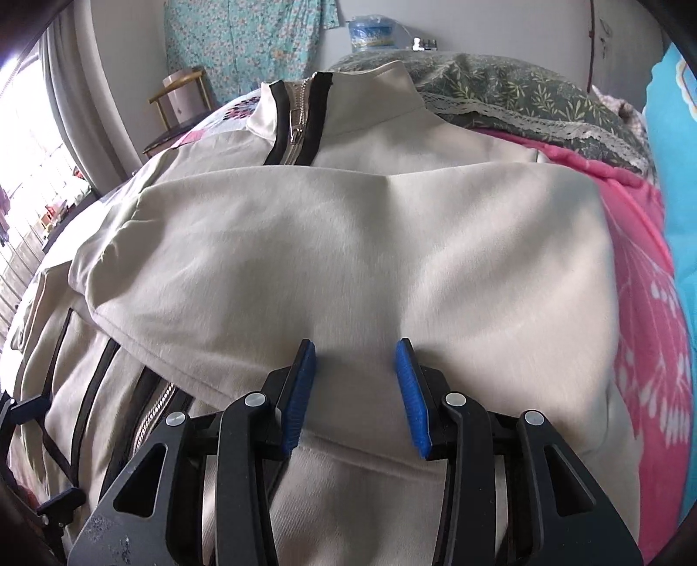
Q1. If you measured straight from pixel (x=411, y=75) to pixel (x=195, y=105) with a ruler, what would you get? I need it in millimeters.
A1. 1929 mm

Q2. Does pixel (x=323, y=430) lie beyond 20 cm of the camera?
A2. No

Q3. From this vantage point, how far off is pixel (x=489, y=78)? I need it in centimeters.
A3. 23 cm

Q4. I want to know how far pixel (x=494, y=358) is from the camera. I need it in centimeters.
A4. 10 cm

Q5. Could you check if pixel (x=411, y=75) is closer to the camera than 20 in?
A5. Yes

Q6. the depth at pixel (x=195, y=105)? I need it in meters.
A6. 1.33 m

